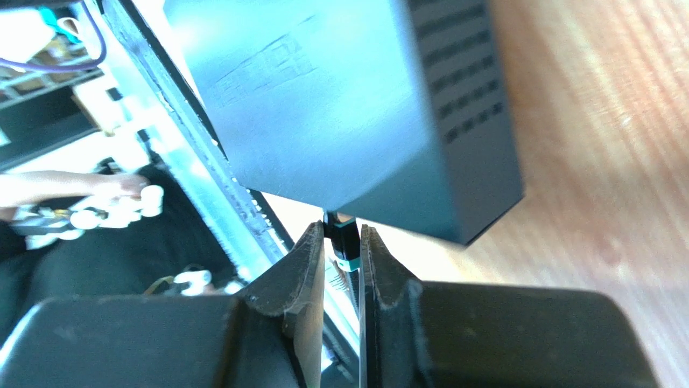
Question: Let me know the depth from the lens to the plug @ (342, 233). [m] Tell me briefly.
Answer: It's roughly 0.132 m from the lens.

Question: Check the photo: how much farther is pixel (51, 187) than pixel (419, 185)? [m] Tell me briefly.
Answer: Around 0.665 m, I think.

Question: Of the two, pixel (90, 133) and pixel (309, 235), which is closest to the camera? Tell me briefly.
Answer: Looks like pixel (309, 235).

